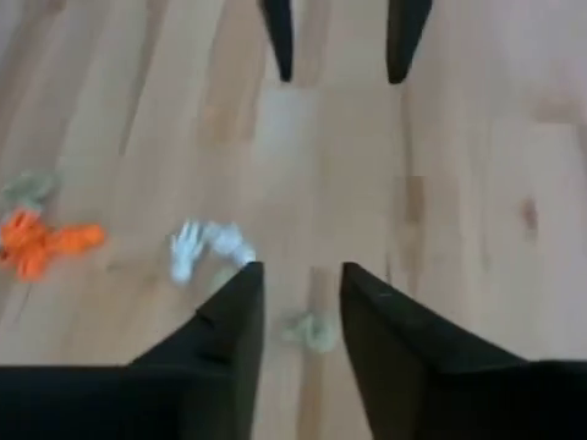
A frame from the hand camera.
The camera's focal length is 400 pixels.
> What's the as-the-crow-flies distance from point (152, 32) to point (303, 39) in centimetres?
11.9
> ok so point (390, 405) and point (301, 208), which one is further away from the camera in this shot
point (301, 208)
> I'm checking: point (423, 144) further than 35 cm from the camera?
No.
> Depth of point (152, 32) minus depth of point (164, 147) in centimetres?
4.0
> Can you see whether point (42, 295) or point (303, 39) is farther from the camera?
point (303, 39)
